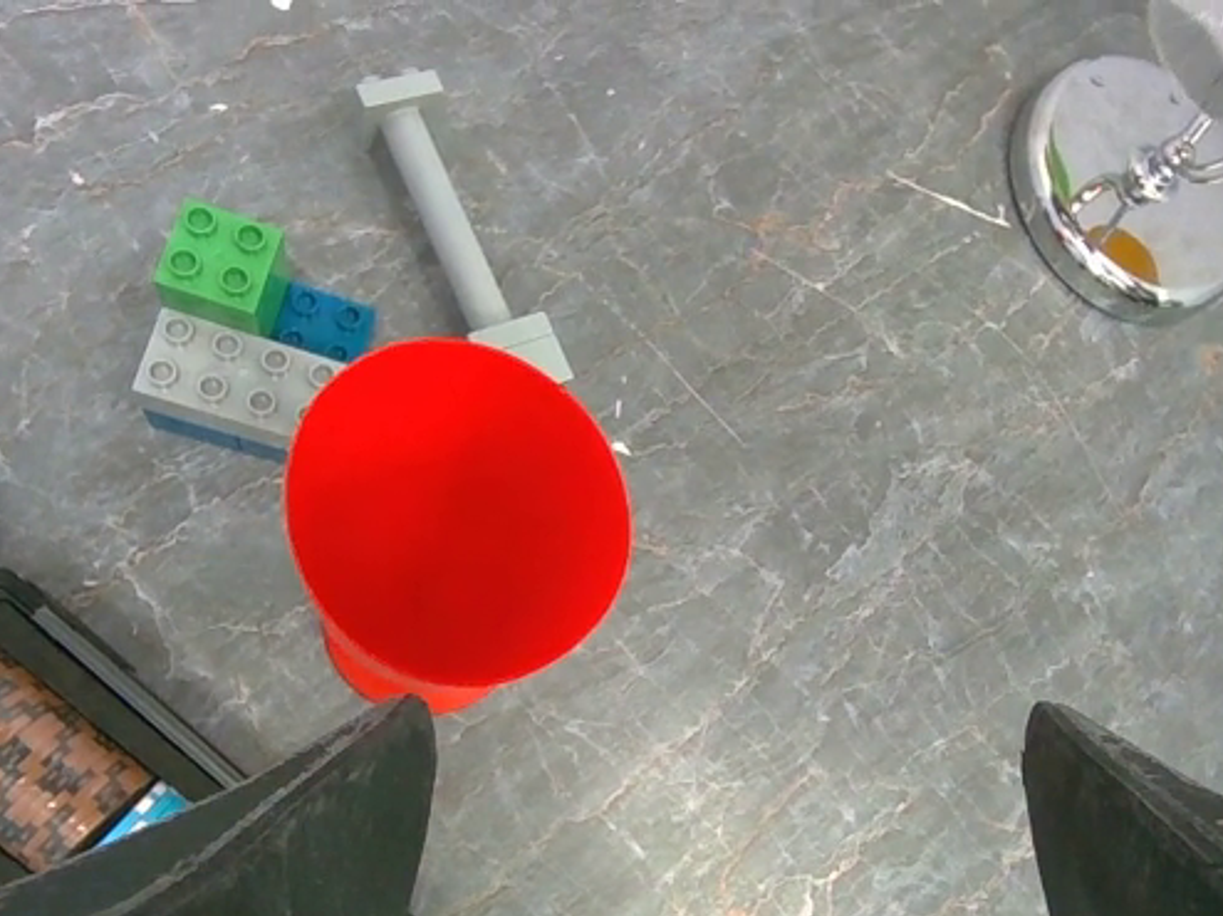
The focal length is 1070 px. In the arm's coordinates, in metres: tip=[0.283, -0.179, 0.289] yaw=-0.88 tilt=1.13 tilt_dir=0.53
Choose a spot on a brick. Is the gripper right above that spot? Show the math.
Brick: at (226, 248)
Where the gripper would land: (498, 802)
Gap right in the image ≈ -0.104 m
Gap up in the image ≈ 0.176 m
Image right, in the arm's axes = (cos(yaw), sin(yaw)) = (cos(-0.88), sin(-0.88)) = (0.637, -0.771)
Image up, in the arm's axes = (-sin(yaw), cos(yaw)) = (0.771, 0.637)
Move = gap right × image right + gap up × image up = -0.104 × (0.637, -0.771) + 0.176 × (0.771, 0.637) = (0.069, 0.192) m
New position = tip + move = (0.283, -0.179) + (0.069, 0.192) = (0.352, 0.013) m
Distance to move = √(0.069² + 0.192²) = 0.204 m
Lined up (within 0.02 m)? 0.204 ≥ 0.02, so no
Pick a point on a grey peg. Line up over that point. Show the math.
Grey peg: at (394, 97)
Where the gripper would land: (498, 802)
Gap right in the image ≈ -0.057 m
Gap up in the image ≈ 0.262 m
Image right, in the arm's axes = (cos(yaw), sin(yaw)) = (cos(-0.88), sin(-0.88)) = (0.637, -0.771)
Image up, in the arm's axes = (-sin(yaw), cos(yaw)) = (0.771, 0.637)
Move = gap right × image right + gap up × image up = -0.057 × (0.637, -0.771) + 0.262 × (0.771, 0.637) = (0.166, 0.211) m
New position = tip + move = (0.283, -0.179) + (0.166, 0.211) = (0.449, 0.032) m
Distance to move = √(0.166² + 0.211²) = 0.268 m
Lined up before the move (within 0.02 m)? 0.268 ≥ 0.02, so no
